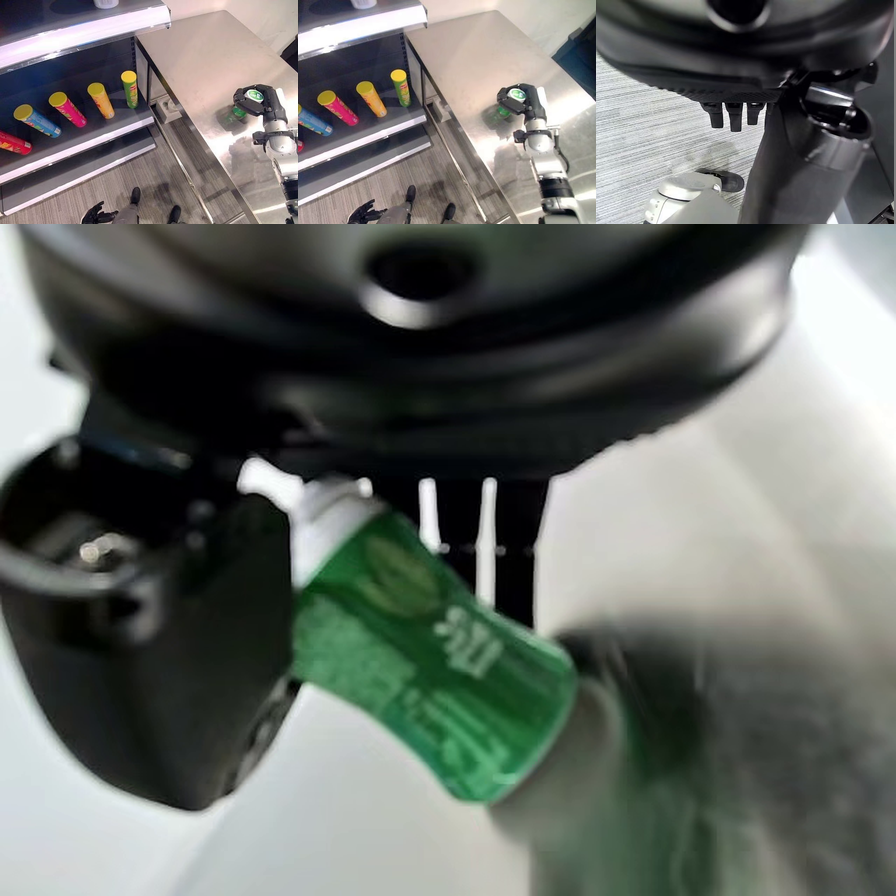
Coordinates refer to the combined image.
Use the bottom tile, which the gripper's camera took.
<question>Looking at this photo, what's the depth of the surface at [79, 709]? A rough figure will do.</question>
<answer>64 millimetres.</answer>
<question>What's the depth to the surface at [450, 752]? A rough figure will do.</question>
<answer>96 millimetres.</answer>
<question>Judging by depth only, is the surface at [654, 594] nearer to the viewer than the surface at [288, 547]?</question>
<answer>No.</answer>
<question>Guess how far the surface at [601, 674] is from the lens. A rough figure will do.</question>
<answer>178 millimetres.</answer>
<question>Let me know the depth of the surface at [723, 665]. A rough figure will do.</question>
<answer>165 millimetres.</answer>
<question>Please verify whether the lens is less than 50 millimetres from the surface at [107, 765].</question>
<answer>No.</answer>
<question>Determine the distance from the surface at [601, 674] to the surface at [723, 665]. A rough figure will do.</question>
<answer>46 millimetres.</answer>
<question>What is the true 3D distance from the surface at [450, 752] to the surface at [654, 594]? A rough figure will do.</question>
<answer>122 millimetres.</answer>
